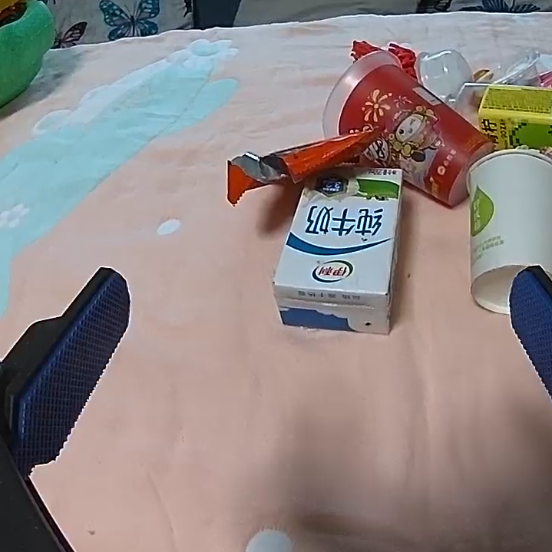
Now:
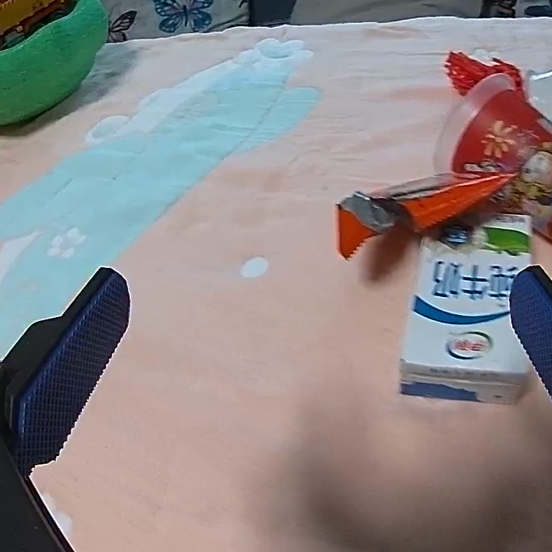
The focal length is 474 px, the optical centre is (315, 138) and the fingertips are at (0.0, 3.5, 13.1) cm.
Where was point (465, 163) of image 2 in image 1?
[350, 129]
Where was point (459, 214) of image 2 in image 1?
[328, 165]
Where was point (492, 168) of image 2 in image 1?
[369, 130]
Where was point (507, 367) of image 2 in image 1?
[366, 289]
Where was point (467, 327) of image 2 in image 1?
[332, 257]
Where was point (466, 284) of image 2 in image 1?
[336, 223]
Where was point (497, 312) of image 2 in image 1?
[359, 244]
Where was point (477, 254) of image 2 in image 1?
[349, 200]
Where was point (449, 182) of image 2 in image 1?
[326, 140]
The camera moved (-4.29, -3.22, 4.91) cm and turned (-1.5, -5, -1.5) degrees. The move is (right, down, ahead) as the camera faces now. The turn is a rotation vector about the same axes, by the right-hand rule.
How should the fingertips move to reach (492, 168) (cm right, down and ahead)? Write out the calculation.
Match in image 1: (369, 130)
Lens distortion: too large to triangulate
Depth: about 29.2 cm
Right of the camera: about 11.5 cm
Down from the camera: about 2.0 cm
From the fingertips = (right, down, depth) - fingertips = (11.5, 2.0, 29.2) - (0.0, 3.5, 13.1) = (11.5, -1.5, 16.1) cm
Between the fingers? no
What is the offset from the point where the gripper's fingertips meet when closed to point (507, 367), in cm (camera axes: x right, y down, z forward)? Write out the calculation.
Match in image 1: (366, 289)
Lens distortion: too large to triangulate
Depth: about 18.6 cm
Right of the camera: about 8.8 cm
Down from the camera: about 10.5 cm
From the fingertips = (right, down, depth) - fingertips = (8.8, 10.5, 18.6) - (0.0, 3.5, 13.1) = (8.8, 7.0, 5.5) cm
Between the fingers? no
